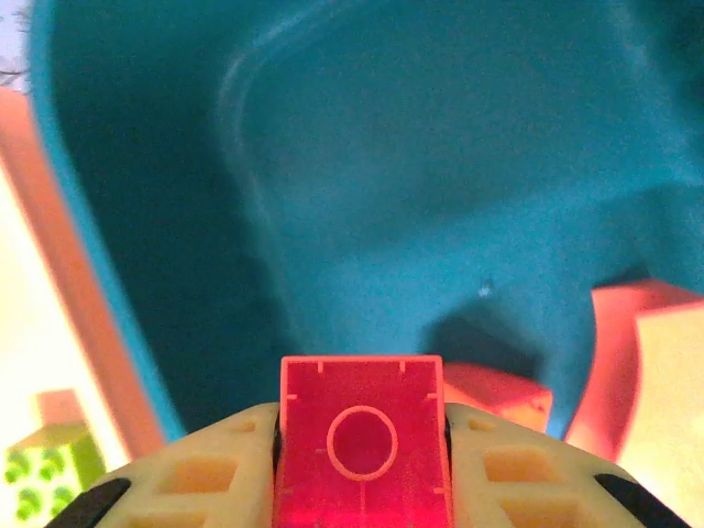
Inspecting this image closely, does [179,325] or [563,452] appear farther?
[179,325]

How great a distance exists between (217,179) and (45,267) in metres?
0.058

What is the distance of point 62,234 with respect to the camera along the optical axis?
0.105 metres

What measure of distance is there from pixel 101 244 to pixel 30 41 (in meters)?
0.046

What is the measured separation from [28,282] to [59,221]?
0.093m

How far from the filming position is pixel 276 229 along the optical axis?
0.152 metres

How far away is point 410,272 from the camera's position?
147mm

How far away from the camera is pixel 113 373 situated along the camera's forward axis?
106 millimetres

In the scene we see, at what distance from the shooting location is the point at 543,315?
0.141m

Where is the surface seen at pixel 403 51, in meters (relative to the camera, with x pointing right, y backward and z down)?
(0.015, -0.136, -0.068)

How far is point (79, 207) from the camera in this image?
96 millimetres

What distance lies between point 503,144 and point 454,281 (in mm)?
46

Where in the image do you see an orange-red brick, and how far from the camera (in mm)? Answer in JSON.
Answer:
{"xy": [361, 414], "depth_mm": 83}

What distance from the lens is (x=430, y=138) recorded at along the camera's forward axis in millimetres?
139

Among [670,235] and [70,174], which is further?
[670,235]

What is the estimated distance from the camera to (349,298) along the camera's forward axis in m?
0.151

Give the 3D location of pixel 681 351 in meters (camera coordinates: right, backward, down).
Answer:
(0.084, -0.109, 0.022)

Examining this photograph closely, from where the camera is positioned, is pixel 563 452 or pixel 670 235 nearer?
pixel 563 452
